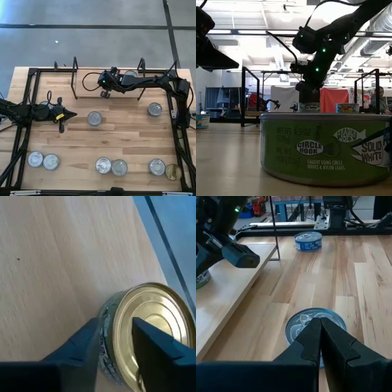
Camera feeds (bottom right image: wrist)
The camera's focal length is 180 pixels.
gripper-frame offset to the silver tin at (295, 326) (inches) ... left 0.9 / down 2.8 / forward 4.9
